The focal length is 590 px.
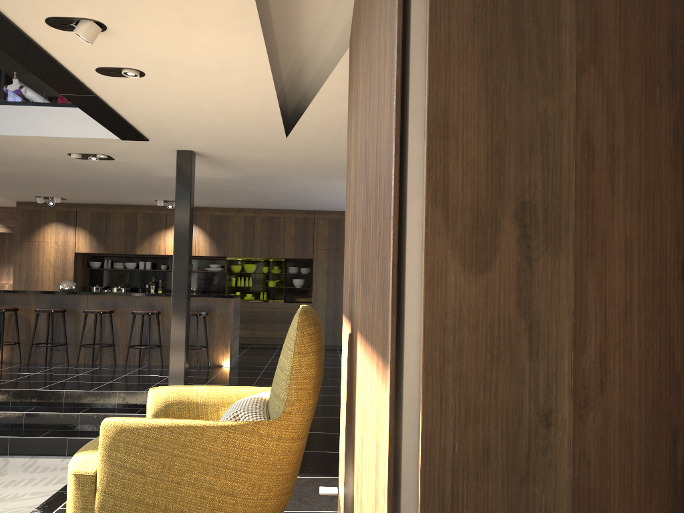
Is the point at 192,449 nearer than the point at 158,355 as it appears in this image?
Yes

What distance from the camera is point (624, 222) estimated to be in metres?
1.20

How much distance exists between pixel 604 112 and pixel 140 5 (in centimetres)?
283

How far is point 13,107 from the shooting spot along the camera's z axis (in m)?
6.22

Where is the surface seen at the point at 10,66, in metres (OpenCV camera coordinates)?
(-15.48, -9.25, 27.64)

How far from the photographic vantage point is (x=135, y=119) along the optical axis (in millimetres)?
5481

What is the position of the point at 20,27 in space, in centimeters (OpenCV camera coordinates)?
(-193, -142, 356)

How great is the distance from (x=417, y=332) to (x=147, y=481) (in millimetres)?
1455

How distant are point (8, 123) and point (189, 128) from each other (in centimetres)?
207

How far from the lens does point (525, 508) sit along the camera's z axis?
1.17m

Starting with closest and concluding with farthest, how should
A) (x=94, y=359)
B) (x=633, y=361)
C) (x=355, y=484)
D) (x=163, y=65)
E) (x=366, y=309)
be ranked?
(x=633, y=361), (x=366, y=309), (x=355, y=484), (x=163, y=65), (x=94, y=359)

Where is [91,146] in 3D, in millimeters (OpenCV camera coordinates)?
(-2809, -1322, 6634)

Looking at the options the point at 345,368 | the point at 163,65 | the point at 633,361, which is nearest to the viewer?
the point at 633,361

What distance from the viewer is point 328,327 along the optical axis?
1155 cm

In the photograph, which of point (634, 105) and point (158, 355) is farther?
point (158, 355)

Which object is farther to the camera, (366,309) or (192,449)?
(192,449)

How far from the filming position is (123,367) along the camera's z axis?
8.29 meters

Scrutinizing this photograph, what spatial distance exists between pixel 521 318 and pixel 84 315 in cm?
845

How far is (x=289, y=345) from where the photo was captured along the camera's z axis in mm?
2348

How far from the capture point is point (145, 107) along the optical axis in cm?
512

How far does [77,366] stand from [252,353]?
119 inches

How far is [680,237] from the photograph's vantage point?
3.93ft

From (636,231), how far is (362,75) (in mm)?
1359
